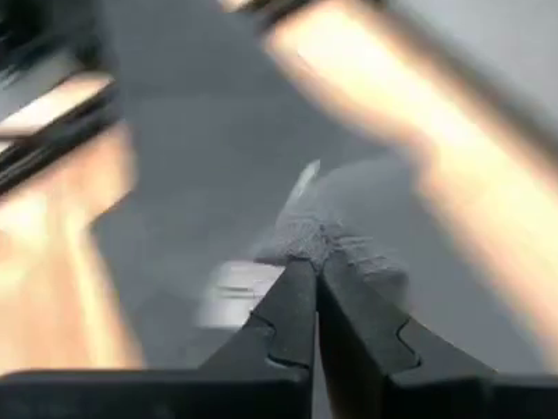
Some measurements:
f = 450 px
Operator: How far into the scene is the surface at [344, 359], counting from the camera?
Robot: 8.1 centimetres
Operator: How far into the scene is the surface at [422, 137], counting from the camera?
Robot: 51.9 centimetres
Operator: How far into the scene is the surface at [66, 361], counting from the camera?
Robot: 52.3 centimetres
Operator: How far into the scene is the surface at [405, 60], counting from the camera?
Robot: 58.4 centimetres
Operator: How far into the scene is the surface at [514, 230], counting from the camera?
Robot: 43.3 centimetres
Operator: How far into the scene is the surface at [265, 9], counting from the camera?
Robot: 71.7 centimetres
